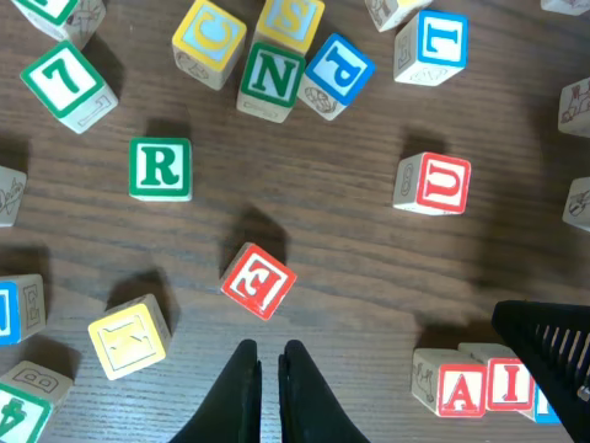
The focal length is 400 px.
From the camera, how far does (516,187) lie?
0.890ft

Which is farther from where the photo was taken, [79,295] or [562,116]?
[562,116]

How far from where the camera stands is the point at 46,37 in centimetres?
21.2

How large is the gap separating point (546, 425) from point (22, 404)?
31.3cm

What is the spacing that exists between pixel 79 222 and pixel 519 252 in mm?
273

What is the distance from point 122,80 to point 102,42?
0.024 meters

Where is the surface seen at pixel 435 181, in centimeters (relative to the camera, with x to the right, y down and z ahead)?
(7.7, -2.2, 22.6)

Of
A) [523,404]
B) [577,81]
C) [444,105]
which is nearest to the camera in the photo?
[523,404]

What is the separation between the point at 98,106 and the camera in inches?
8.02

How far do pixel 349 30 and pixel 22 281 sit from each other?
23.2cm

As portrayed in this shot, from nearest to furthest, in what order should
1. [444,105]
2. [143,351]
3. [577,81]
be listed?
1. [143,351]
2. [444,105]
3. [577,81]

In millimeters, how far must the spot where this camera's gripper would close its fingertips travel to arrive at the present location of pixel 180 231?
146

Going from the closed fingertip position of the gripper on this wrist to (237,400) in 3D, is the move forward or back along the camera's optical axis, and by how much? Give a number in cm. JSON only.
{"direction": "back", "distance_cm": 2.8}

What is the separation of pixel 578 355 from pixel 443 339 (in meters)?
0.076

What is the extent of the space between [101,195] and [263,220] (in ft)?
0.306

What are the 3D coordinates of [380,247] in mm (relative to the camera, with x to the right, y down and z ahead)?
(52, 16, 251)

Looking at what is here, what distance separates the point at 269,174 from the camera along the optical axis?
0.237 meters

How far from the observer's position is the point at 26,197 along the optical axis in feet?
0.685

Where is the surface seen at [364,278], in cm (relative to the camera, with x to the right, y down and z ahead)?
(4.2, 3.5, 24.8)

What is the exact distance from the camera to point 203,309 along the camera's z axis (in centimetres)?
22.8

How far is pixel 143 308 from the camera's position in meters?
0.192

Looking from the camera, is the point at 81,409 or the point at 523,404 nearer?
the point at 81,409

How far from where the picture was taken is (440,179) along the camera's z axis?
0.227m

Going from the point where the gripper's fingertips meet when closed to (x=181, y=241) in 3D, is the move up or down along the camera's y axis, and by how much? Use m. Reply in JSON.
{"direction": "up", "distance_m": 0.022}

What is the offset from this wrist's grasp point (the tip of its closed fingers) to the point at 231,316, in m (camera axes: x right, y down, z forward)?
(-0.029, 0.022, 0.136)

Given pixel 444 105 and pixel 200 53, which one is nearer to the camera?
pixel 200 53

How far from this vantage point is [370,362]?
9.78 inches
